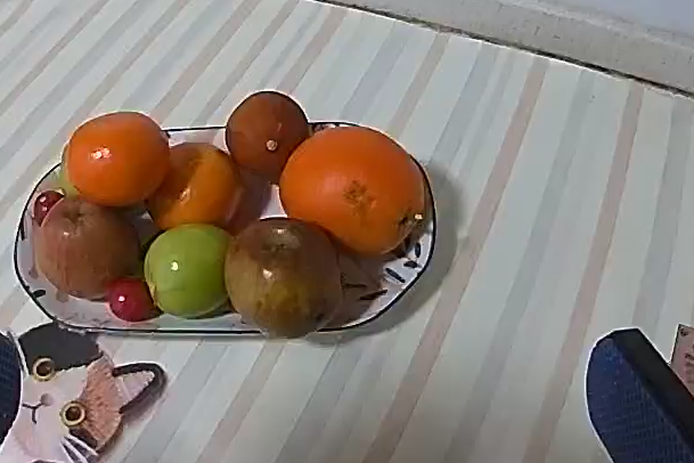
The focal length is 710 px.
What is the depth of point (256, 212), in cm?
47.5
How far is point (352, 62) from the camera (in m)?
0.574
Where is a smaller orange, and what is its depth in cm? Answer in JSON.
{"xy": [119, 160], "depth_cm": 39.8}
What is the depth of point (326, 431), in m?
0.376
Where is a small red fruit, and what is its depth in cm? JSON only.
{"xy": [131, 299], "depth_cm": 41.0}
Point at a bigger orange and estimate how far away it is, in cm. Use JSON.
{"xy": [352, 180], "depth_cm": 39.6}
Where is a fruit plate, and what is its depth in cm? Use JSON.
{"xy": [377, 284], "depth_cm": 42.2}
